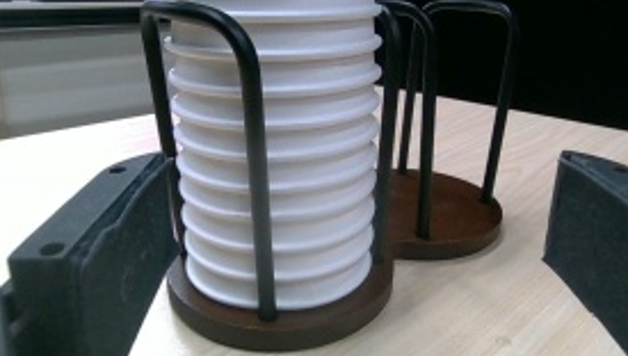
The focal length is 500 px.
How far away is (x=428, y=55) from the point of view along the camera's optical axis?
228 mm

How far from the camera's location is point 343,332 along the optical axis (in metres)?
0.20

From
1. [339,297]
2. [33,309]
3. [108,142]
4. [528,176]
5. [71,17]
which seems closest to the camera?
[33,309]

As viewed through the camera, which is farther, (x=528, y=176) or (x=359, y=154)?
(x=528, y=176)

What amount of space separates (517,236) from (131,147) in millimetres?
324

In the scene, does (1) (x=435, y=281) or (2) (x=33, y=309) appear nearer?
(2) (x=33, y=309)

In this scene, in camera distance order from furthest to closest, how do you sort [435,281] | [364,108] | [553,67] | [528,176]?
[553,67], [528,176], [435,281], [364,108]

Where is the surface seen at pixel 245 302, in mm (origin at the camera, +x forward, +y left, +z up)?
(201, 27, -50)

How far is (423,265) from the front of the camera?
0.838ft

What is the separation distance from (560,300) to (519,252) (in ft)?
0.14

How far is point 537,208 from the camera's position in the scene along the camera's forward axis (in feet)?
1.06

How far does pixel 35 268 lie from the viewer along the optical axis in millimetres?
62

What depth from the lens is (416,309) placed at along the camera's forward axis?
222mm

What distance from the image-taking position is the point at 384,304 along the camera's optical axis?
220 millimetres

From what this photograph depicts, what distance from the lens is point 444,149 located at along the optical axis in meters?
0.43

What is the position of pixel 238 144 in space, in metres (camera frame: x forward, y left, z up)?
(0.176, 0.027, 0.012)

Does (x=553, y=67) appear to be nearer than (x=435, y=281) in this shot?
No

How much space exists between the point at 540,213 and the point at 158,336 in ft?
0.78

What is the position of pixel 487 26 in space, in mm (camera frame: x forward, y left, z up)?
(1132, -404, 354)

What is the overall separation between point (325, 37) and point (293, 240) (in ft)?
0.25

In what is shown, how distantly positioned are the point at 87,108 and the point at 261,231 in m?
1.46

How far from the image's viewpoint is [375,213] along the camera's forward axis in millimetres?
228

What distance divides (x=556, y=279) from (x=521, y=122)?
1.037 feet
